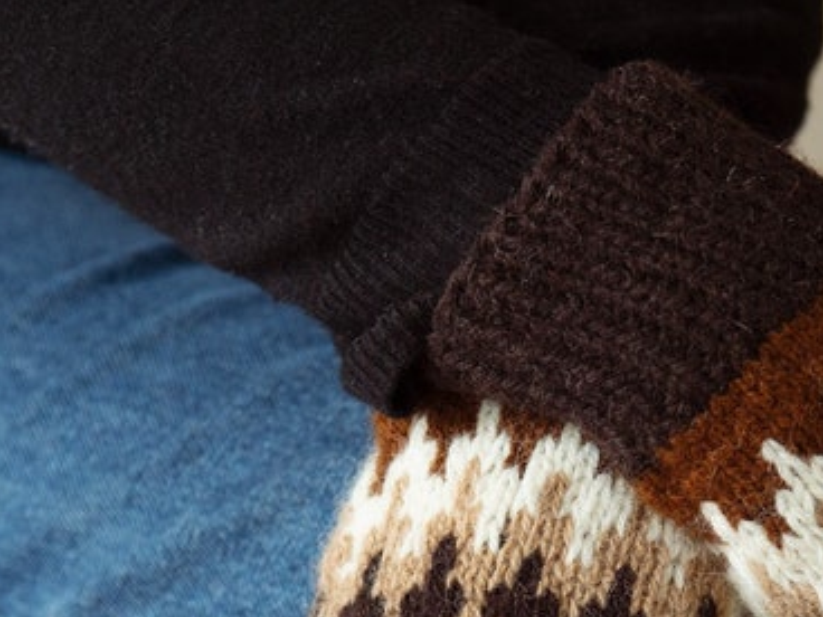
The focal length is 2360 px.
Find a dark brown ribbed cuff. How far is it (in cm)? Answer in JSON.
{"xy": [638, 267], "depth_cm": 54.9}
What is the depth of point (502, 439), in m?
0.569
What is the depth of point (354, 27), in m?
0.585
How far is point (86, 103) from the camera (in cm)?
60.0
